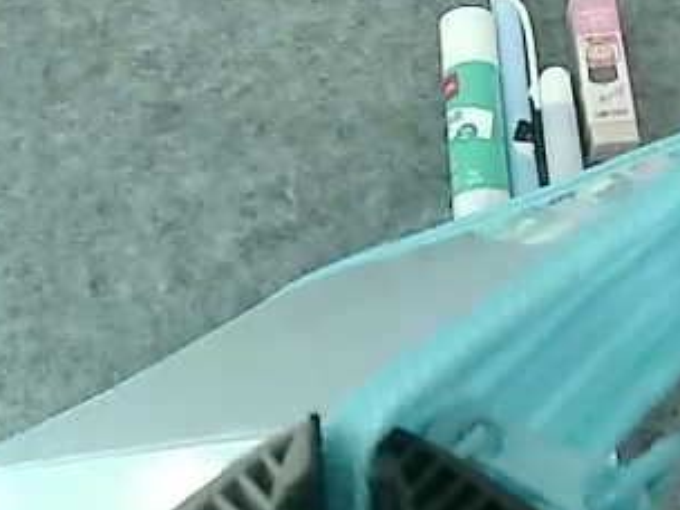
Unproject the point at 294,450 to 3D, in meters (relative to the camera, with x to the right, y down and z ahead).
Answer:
(-0.006, 0.024, 0.125)

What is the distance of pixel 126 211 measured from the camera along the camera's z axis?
1.189 ft

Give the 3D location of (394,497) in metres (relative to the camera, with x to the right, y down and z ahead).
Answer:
(0.006, 0.028, 0.114)

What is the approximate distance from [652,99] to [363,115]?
99 millimetres

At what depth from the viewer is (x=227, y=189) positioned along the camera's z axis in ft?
1.174

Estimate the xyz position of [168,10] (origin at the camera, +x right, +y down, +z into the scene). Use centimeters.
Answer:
(-6.2, -9.0, 38.7)

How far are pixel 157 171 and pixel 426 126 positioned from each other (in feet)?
0.314

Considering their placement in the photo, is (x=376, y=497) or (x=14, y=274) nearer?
(x=376, y=497)

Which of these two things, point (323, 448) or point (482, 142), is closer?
point (323, 448)

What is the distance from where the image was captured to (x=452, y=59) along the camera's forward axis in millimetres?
351

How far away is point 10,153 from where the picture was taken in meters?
0.379

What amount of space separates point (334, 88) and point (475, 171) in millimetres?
63

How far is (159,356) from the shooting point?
342 mm

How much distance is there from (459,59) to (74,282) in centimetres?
15.2

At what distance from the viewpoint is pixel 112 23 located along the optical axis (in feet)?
1.280

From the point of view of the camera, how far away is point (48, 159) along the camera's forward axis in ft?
1.231

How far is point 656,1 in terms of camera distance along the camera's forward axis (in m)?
0.352

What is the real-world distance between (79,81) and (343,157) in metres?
0.104

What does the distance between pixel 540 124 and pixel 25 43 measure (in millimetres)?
193

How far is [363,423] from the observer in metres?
0.135

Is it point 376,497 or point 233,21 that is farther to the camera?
point 233,21
